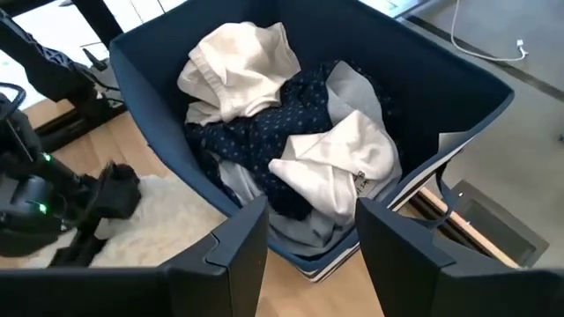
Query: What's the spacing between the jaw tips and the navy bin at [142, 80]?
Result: Roughly 36 cm.
